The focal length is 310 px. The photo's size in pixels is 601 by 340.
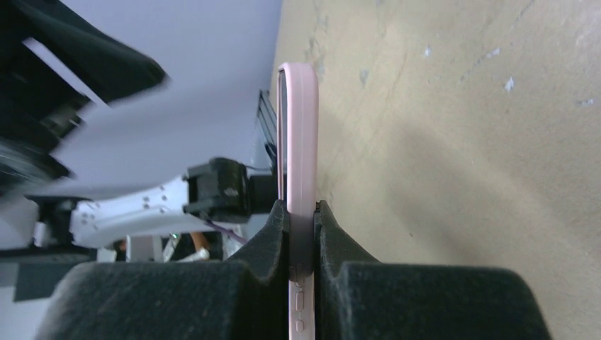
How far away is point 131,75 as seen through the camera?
163 mm

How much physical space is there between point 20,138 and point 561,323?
0.294 meters

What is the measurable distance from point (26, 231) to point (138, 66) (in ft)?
1.325

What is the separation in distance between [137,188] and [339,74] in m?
0.608

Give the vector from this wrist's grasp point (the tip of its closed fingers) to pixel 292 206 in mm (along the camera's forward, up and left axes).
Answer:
(-27, 3, 4)

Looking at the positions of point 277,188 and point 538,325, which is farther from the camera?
point 277,188

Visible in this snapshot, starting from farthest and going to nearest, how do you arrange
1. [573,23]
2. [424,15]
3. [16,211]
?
[16,211]
[424,15]
[573,23]

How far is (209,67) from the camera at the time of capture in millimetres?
607

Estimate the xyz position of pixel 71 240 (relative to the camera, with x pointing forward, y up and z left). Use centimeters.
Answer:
(44.3, -9.5, 34.1)

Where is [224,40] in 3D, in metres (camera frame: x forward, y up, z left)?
(0.583, 0.256, 0.156)

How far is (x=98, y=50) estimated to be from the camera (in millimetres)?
157

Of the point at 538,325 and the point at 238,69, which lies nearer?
the point at 538,325

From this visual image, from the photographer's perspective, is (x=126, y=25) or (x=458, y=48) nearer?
(x=458, y=48)

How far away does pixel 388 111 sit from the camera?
260mm

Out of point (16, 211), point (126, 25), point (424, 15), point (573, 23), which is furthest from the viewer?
point (126, 25)

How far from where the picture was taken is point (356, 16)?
304 millimetres

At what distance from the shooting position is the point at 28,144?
6.83 inches

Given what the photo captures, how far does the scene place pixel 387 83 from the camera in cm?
26.0

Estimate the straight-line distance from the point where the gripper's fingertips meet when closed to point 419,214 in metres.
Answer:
0.117

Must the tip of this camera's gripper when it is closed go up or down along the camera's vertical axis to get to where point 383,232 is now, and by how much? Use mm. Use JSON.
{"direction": "down", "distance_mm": 36}

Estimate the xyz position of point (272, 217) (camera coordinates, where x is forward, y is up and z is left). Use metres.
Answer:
(0.117, -0.016, 0.013)

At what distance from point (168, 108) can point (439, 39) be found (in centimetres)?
57.1

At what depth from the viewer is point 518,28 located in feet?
0.509

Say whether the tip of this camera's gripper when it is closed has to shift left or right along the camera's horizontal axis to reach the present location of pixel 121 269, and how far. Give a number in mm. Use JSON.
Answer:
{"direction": "left", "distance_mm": 19}

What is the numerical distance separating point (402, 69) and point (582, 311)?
0.184 metres

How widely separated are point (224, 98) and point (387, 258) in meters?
0.519

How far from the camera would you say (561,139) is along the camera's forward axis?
0.454 feet
